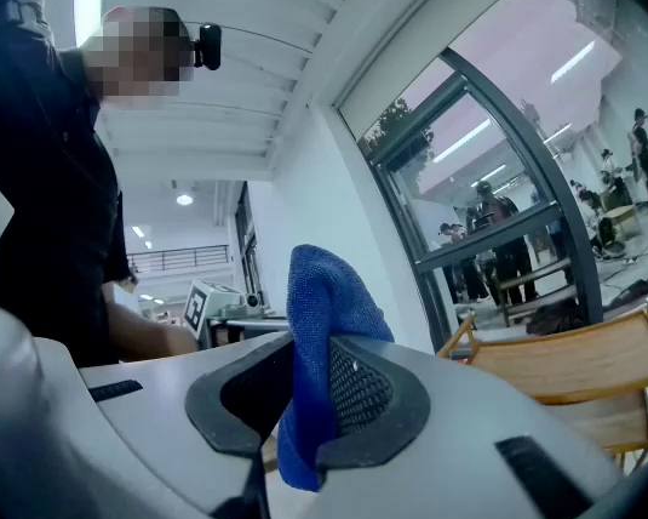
In the actual world, the spot at [202, 320] is how far from the spot at [321, 165]?
1.44 m.
How far is the spot at [321, 165] from where the picture was taken?
1.36 m.
How far off is the spot at [308, 387] from whoever took this picture?
0.10 m.
Distance of the spot at [161, 172] relative to the spot at [383, 107]?
2.27 m.
What depth would a depth sensor at the camera report for the spot at [264, 165]?
2.12 m.
Camera-to-spot at [181, 150] range?
1.55 m.
Tell me the distance from the camera to the spot at [383, 107].
1.03 m.
Distance of the spot at [161, 172] from the lens?
1.45 m.
